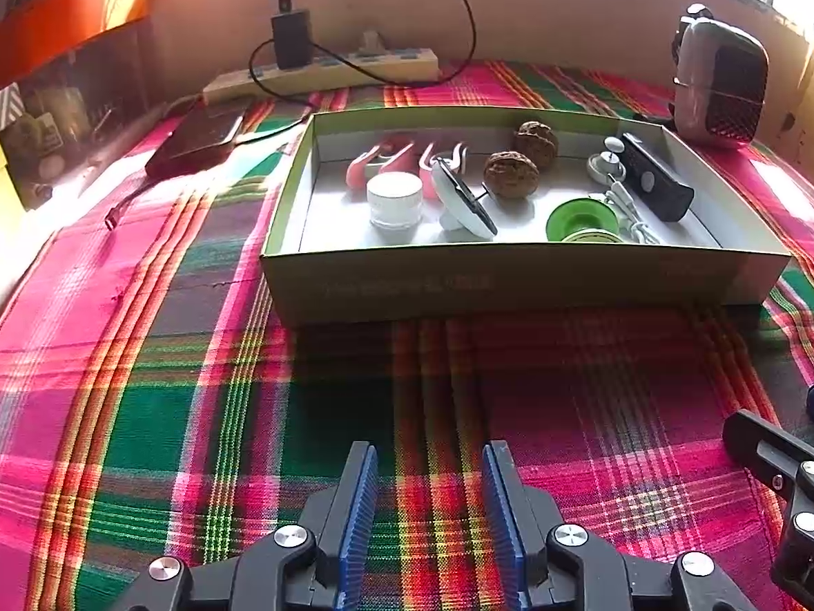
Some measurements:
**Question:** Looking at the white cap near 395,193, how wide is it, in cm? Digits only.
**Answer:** 2.6

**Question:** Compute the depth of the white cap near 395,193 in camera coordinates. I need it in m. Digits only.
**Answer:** 0.188

